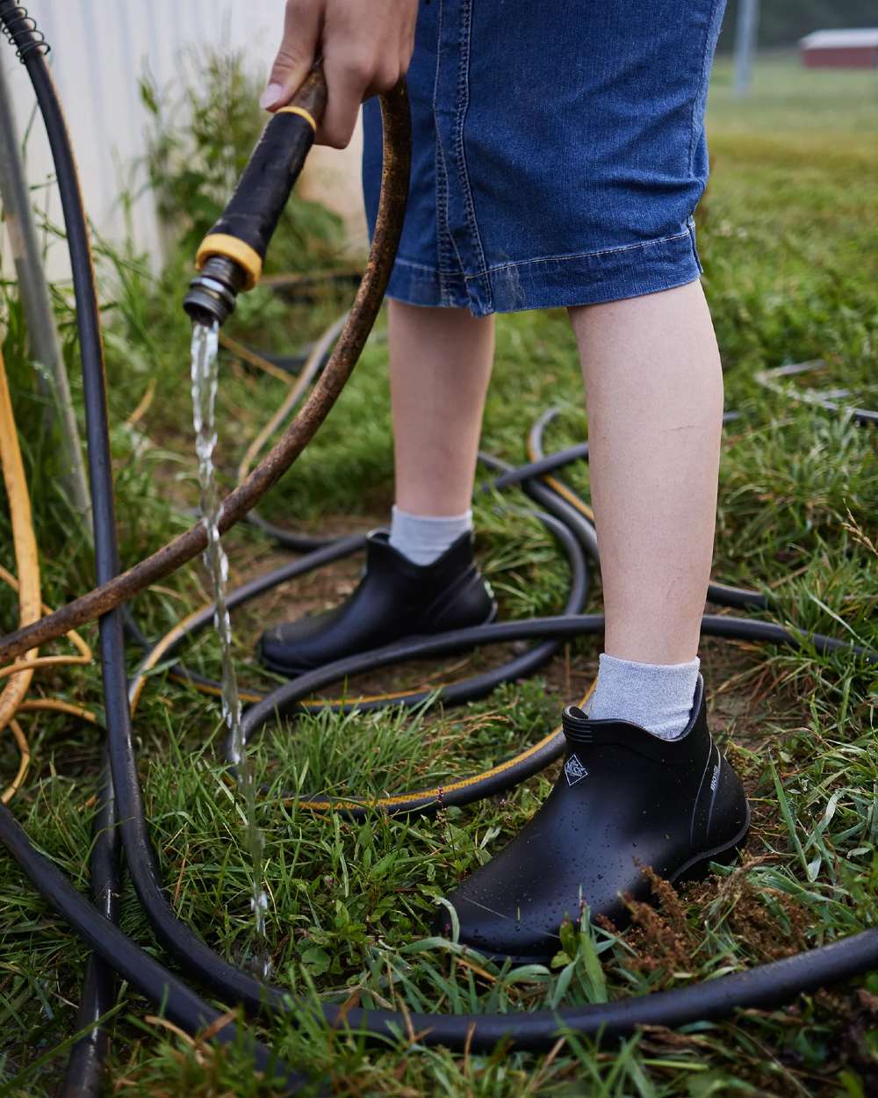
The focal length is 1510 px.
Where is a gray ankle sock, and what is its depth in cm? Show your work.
Location: (645, 694)
Opposite edges: (595, 689), (692, 698)
Size in pixels = sqrt((692 - 595)**2 + (698 - 689)**2) = 97 px
True size ~ 7.1 cm
Distance = focal length * true size / size in pixels = 1510 * 7.1 / 97 = 110.5 cm
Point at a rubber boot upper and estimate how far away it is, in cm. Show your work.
Location: (605, 834)
Opposite edges: (460, 940), (716, 749)
Size in pixels = sqrt((716 - 460)**2 + (940 - 749)**2) = 319 px
True size ~ 23.1 cm
Distance = focal length * true size / size in pixels = 1510 * 23.1 / 319 = 109.3 cm
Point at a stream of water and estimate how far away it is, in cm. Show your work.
Location: (223, 622)
Opposite edges: (197, 328), (262, 973)
Size in pixels = sqrt((262 - 197)**2 + (973 - 328)**2) = 648 px
True size ~ 44.0 cm
Distance = focal length * true size / size in pixels = 1510 * 44.0 / 648 = 102.5 cm
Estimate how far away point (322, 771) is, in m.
1.267
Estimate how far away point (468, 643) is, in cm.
146.3
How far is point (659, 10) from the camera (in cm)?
104.5
